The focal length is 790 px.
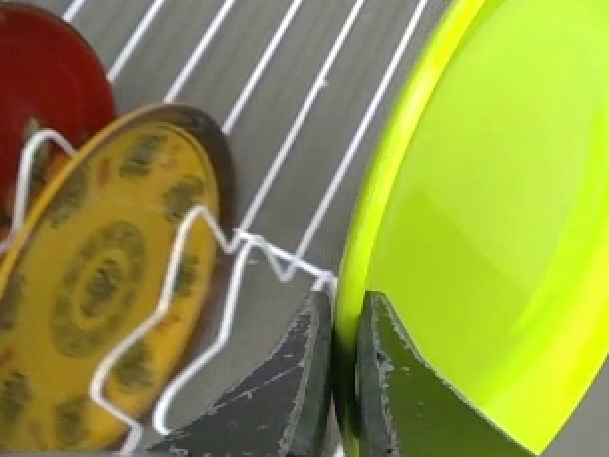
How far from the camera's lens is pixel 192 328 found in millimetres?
372

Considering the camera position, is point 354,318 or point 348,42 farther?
point 348,42

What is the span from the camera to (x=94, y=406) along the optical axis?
0.323 m

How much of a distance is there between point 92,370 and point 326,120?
0.177 meters

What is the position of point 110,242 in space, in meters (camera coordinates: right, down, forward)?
(-0.073, 0.005, 0.303)

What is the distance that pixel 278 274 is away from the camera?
1.281 ft

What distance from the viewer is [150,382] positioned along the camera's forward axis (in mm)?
355

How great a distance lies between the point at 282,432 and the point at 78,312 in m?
0.230

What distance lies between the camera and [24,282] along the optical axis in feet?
0.860

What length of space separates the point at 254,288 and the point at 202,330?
1.27 inches

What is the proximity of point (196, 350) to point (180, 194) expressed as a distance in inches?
3.16

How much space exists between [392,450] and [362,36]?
378 mm

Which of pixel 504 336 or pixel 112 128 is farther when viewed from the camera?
pixel 112 128

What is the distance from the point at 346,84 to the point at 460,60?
0.862 feet

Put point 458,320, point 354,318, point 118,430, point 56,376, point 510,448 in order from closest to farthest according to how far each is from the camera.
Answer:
point 510,448 → point 354,318 → point 458,320 → point 56,376 → point 118,430

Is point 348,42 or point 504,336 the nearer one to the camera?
point 504,336

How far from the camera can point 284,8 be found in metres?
0.426

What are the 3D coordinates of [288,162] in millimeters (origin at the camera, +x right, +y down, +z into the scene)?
(-8, -34, 406)

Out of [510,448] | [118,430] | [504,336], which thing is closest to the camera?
[510,448]

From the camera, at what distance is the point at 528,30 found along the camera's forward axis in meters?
0.179

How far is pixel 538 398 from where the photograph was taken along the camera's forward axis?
0.222 metres

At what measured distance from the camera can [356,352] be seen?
4.35 inches

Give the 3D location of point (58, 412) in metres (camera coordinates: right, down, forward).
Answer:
(-0.091, 0.068, 0.302)
